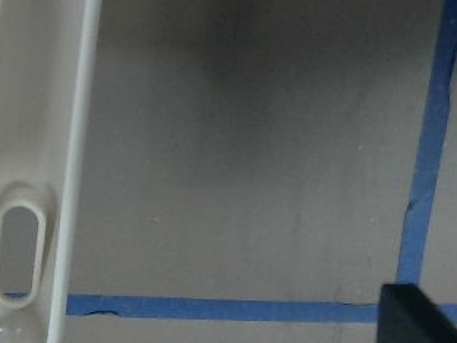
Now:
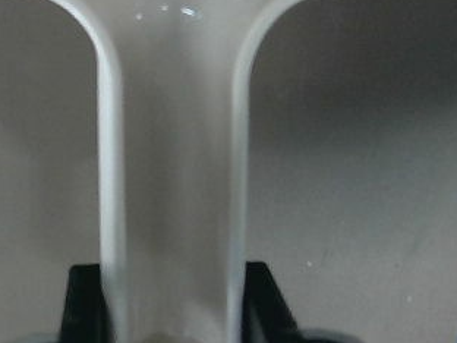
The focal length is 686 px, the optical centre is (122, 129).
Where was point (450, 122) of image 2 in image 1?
out of view
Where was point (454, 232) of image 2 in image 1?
[398, 80]
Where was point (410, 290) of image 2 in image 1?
[361, 138]
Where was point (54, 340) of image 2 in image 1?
on the gripper
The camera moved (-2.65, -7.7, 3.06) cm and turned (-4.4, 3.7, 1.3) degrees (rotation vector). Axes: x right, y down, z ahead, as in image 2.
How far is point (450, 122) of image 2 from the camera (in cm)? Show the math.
Same point in image 1: out of view, so can't triangulate
Estimated depth ≈ 22.1 cm
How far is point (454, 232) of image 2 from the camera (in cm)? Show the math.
Same point in image 1: (398, 80)
Lens distortion: small
With the camera's turn undone = (398, 80) rotated by (4.4, -3.7, -1.3) degrees = (348, 23)
Shift in y = 23 - 232 = -209 px
Pixels from centre = 23 - 129 = -106 px
Depth = (focal length * move down - pixels from centre * move ahead) / shift = (686 * (-7.7) - (-106) * 3.06) / (-209) = (-5282.2 - (-324.36)) / (-209) = -4957.84 / (-209) = 23.7 cm
